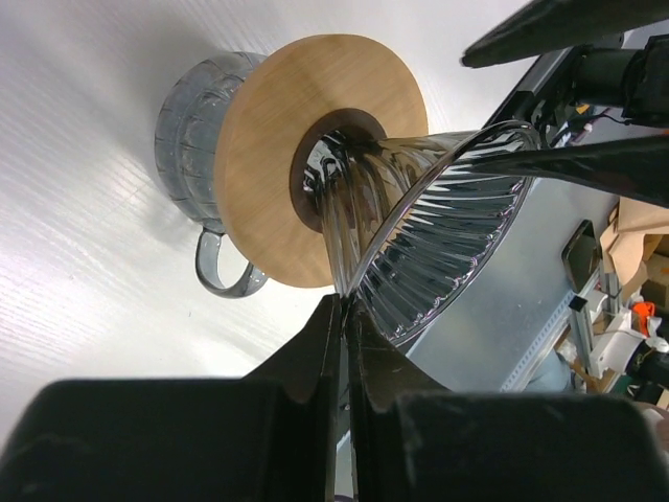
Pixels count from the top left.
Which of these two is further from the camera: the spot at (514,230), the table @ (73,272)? The spot at (514,230) is farther.
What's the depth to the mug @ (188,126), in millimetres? It's 238 millimetres away.
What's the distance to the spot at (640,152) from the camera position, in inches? Estimated at 3.9 inches.
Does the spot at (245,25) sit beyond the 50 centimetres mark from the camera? no
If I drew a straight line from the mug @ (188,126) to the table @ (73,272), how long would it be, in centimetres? Straight line: 10.8 centimetres.
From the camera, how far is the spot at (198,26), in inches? Estimated at 8.9 inches.
